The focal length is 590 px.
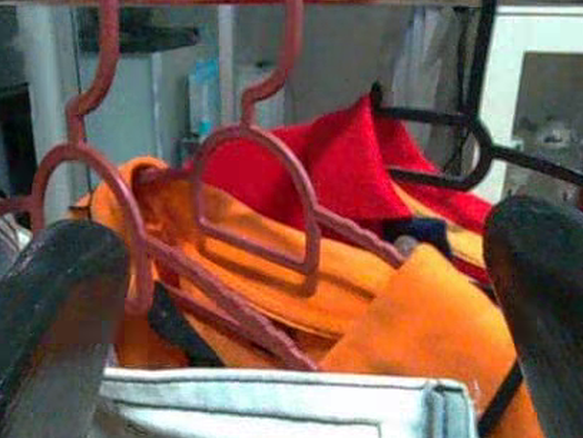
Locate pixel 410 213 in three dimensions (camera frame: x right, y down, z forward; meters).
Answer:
(0.051, -0.002, 0.252)

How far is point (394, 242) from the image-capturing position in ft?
0.805

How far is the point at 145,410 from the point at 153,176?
0.394 ft

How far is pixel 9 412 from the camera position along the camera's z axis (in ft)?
0.199

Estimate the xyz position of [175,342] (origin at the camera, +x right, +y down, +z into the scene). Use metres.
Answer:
(-0.044, 0.047, 0.218)

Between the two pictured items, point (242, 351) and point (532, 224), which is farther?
point (242, 351)

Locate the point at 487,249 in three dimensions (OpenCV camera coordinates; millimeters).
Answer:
(34, 5, 104)

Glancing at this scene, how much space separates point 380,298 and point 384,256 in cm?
2.8

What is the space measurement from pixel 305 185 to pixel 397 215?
0.048 meters

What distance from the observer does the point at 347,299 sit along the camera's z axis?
0.214 m

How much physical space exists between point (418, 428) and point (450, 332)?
50 mm

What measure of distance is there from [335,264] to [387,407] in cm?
8.2

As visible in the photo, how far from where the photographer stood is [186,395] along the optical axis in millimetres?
158

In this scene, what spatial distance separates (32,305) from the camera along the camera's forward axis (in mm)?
71

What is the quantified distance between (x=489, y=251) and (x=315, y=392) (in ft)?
0.215

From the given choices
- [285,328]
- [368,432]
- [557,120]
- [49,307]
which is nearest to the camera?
[49,307]

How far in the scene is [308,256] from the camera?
218 millimetres

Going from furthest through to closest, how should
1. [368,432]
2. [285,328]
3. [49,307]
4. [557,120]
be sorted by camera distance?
[557,120] > [285,328] > [368,432] > [49,307]

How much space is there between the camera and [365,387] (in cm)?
14.5

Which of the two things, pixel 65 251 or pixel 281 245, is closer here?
pixel 65 251

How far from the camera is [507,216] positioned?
0.318ft

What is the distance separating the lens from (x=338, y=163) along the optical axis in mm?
261

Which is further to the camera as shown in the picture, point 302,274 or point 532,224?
point 302,274
